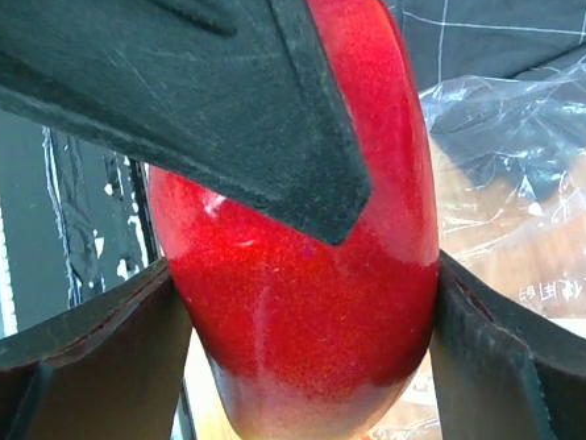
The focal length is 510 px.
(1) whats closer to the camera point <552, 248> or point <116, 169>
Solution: point <552, 248>
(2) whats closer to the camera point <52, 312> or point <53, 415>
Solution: point <53, 415>
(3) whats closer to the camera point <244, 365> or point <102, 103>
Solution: point <102, 103>
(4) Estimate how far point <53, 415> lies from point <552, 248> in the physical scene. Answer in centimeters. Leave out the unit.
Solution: 20.0
